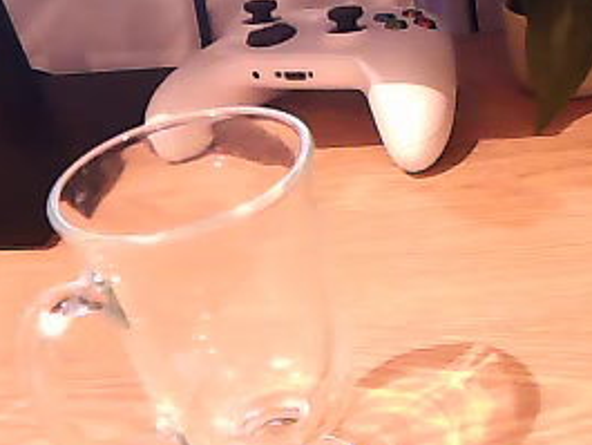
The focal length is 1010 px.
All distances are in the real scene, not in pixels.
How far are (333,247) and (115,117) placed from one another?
0.670 ft

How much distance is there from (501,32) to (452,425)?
0.32 m

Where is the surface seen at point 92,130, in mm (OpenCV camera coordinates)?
(-108, -48, 575)

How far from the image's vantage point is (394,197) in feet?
1.49

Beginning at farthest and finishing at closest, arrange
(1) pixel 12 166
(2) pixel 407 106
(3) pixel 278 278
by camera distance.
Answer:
(1) pixel 12 166, (2) pixel 407 106, (3) pixel 278 278

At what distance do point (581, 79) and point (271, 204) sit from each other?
30.2 cm

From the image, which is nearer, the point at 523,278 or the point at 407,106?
the point at 523,278

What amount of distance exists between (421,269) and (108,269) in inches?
7.66

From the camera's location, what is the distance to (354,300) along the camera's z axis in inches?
15.39

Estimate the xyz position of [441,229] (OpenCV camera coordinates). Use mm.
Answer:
(60, 3, 422)

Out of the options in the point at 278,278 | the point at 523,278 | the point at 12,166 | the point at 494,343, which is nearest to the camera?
the point at 278,278

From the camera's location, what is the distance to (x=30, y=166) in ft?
1.81

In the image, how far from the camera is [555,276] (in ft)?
1.23

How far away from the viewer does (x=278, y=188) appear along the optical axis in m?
0.22

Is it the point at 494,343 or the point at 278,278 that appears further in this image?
the point at 494,343

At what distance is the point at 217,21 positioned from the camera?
1.890 ft

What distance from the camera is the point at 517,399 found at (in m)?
0.32

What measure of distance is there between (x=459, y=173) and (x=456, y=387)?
14.8cm

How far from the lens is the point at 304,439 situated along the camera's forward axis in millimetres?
263

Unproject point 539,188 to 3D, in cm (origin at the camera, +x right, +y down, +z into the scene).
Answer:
(10.4, -1.5, 43.1)

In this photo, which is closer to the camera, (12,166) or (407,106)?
(407,106)

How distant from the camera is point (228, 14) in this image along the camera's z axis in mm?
567

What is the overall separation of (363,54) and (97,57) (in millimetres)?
212
